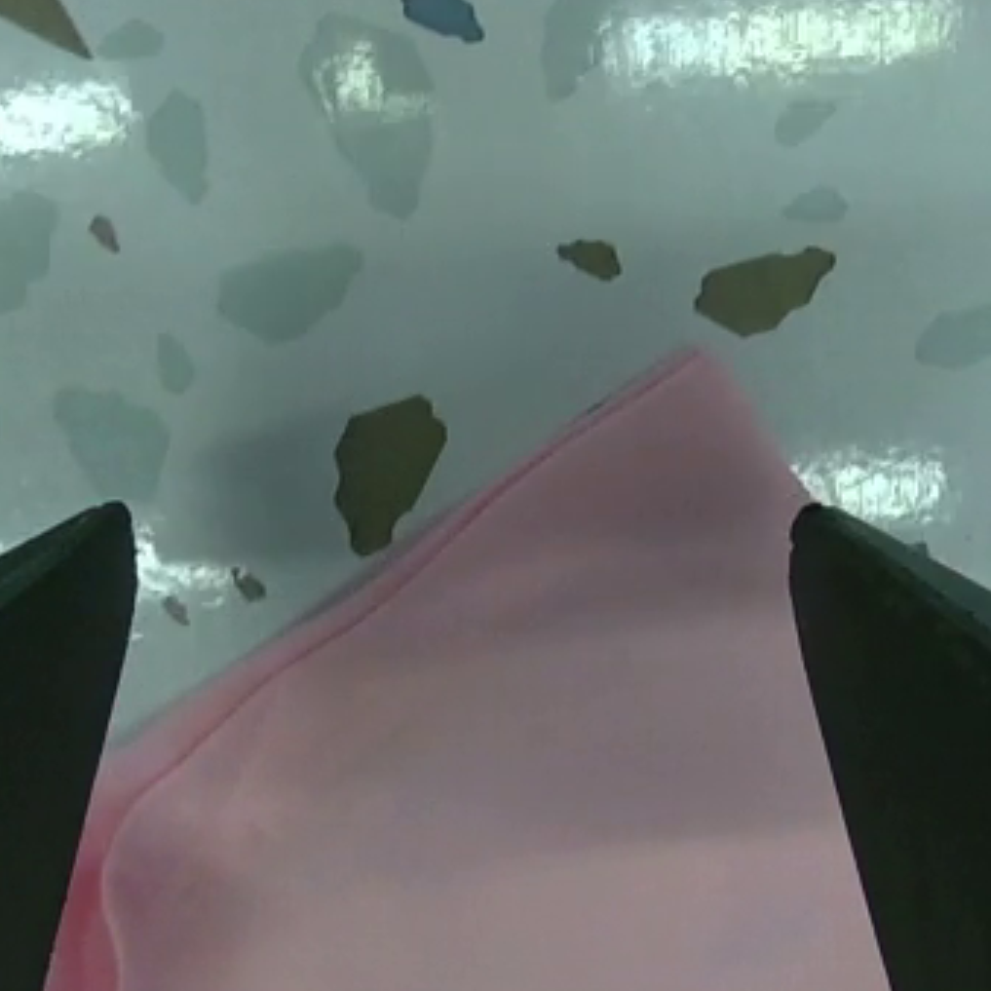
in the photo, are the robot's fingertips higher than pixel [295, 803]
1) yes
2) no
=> 1)
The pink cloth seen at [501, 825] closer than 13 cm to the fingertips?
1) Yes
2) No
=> 1)
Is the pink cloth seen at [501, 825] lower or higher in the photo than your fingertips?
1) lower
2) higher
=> 1)
